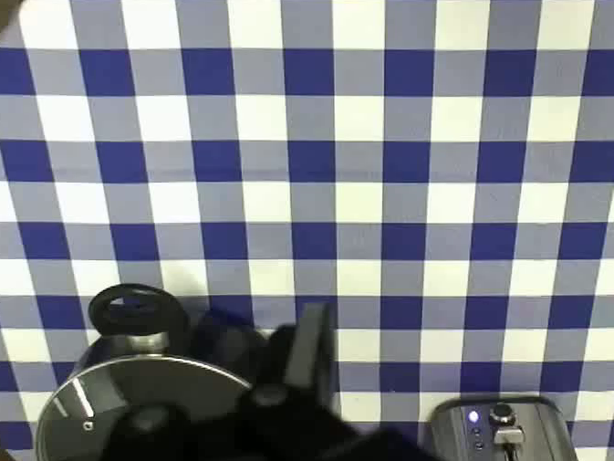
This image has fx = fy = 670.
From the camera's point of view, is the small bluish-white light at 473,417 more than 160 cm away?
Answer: no
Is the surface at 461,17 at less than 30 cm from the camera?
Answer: no
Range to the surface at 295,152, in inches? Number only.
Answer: 24.5
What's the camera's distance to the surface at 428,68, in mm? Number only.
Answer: 579
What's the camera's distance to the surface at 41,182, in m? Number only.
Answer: 0.659
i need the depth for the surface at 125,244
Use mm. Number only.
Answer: 680
